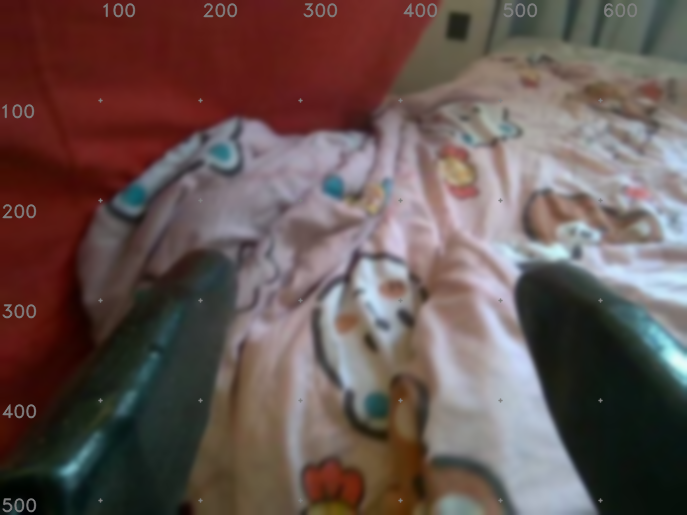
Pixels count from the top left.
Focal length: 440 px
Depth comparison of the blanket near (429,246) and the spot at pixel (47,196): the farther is the blanket near (429,246).
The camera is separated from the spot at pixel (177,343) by 6.8 cm.
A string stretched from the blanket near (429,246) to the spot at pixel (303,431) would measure 26.7 cm.
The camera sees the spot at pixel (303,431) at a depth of 37.1 cm.
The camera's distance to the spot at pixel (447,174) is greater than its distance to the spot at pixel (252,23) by 24.8 cm.
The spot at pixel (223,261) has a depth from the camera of 9.6 cm.
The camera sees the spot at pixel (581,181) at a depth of 67.7 cm.
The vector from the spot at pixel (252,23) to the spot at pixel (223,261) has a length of 40.7 cm.
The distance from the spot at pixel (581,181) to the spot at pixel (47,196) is 70.5 cm.
